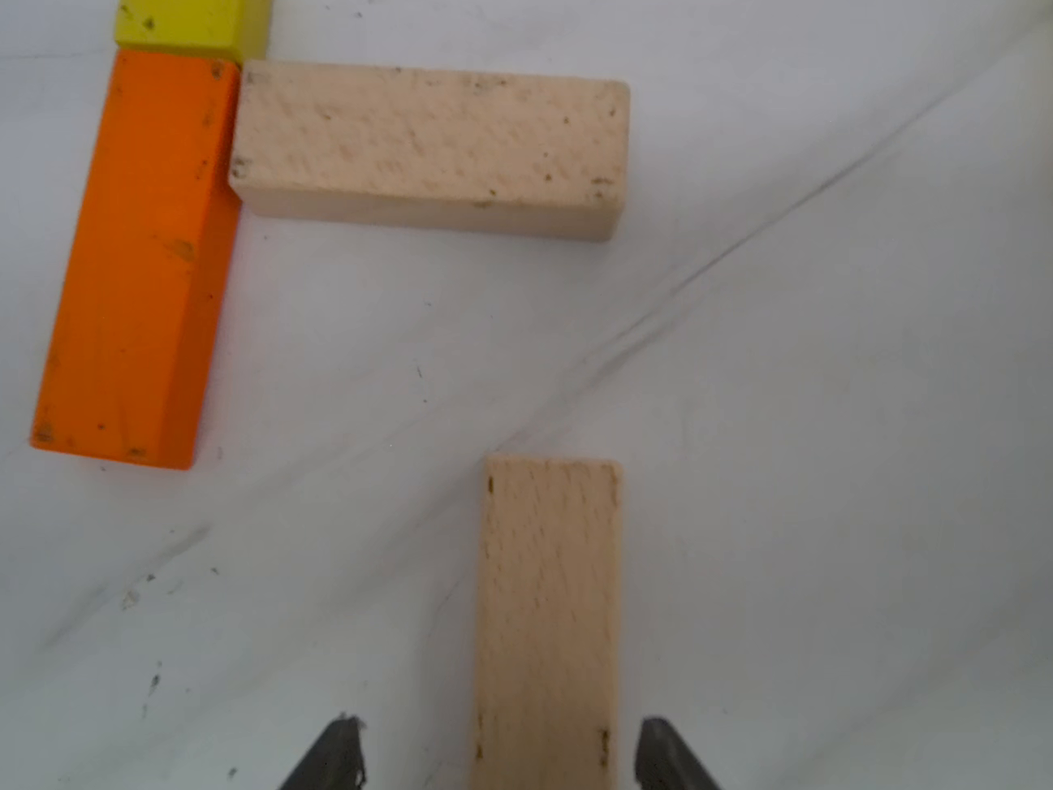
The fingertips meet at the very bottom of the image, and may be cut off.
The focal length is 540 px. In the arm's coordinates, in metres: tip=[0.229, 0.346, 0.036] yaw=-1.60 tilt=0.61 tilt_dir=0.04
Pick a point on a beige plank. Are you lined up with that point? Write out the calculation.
Beige plank: pixel (546, 654)
Going straight down, the gripper lands at: (499, 748)
Error right in the picture ≈ 0.010 m
Error up in the picture ≈ 0.015 m
Picture right, in the arm's axes = (cos(yaw), sin(yaw)) = (cos(-1.60), sin(-1.60)) = (-0.029, -1.000)
Picture up, in the arm's axes = (-sin(yaw), cos(yaw)) = (1.000, -0.029)
Move = error right × picture right + error up × picture up = 0.010 × (-0.029, -1.000) + 0.015 × (1.000, -0.029) = (0.015, -0.010) m
Target = tip + move = (0.229, 0.346) + (0.015, -0.010) = (0.244, 0.336) m
Distance to move = √(0.015² + (-0.010)²) = 0.018 m
Lined up (within 0.02 m)? 0.018 < 0.02, so yes
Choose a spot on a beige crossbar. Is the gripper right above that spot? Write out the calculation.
Beige crossbar: pixel (433, 147)
Going straight down, the gripper lands at: (499, 748)
Error right in the picture ≈ -0.015 m
Error up in the picture ≈ 0.114 m
Picture right, in the arm's axes = (cos(yaw), sin(yaw)) = (cos(-1.60), sin(-1.60)) = (-0.029, -1.000)
Picture up, in the arm's axes = (-sin(yaw), cos(yaw)) = (1.000, -0.029)
Move = error right × picture right + error up × picture up = -0.015 × (-0.029, -1.000) + 0.114 × (1.000, -0.029) = (0.114, 0.012) m
Target = tip + move = (0.229, 0.346) + (0.114, 0.012) = (0.343, 0.358) m
Distance to move = √(0.114² + 0.012²) = 0.115 m
Lined up (within 0.02 m)? 0.115 ≥ 0.02, so no
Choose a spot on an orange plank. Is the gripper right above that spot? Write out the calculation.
Orange plank: pixel (136, 256)
Going straight down, the gripper lands at: (499, 748)
Error right in the picture ≈ -0.078 m
Error up in the picture ≈ 0.090 m
Picture right, in the arm's axes = (cos(yaw), sin(yaw)) = (cos(-1.60), sin(-1.60)) = (-0.029, -1.000)
Picture up, in the arm's axes = (-sin(yaw), cos(yaw)) = (1.000, -0.029)
Move = error right × picture right + error up × picture up = -0.078 × (-0.029, -1.000) + 0.090 × (1.000, -0.029) = (0.092, 0.075) m
Target = tip + move = (0.229, 0.346) + (0.092, 0.075) = (0.321, 0.421) m
Distance to move = √(0.092² + 0.075²) = 0.119 m
Lined up (within 0.02 m)? 0.119 ≥ 0.02, so no
